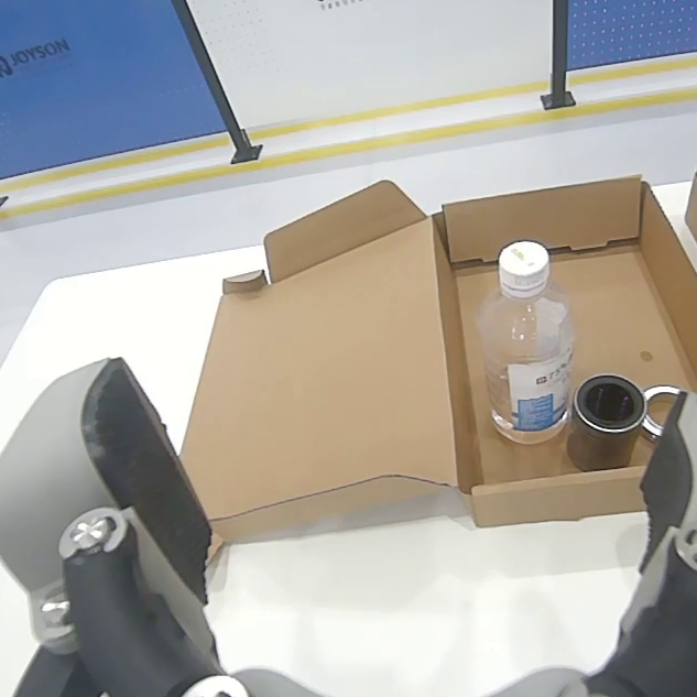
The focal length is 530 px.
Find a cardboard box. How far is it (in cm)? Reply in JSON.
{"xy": [340, 393], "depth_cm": 46.0}
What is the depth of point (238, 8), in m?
2.10
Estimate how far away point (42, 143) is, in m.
2.57
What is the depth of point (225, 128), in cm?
250.8
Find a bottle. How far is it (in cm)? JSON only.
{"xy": [526, 320], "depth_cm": 33.9}
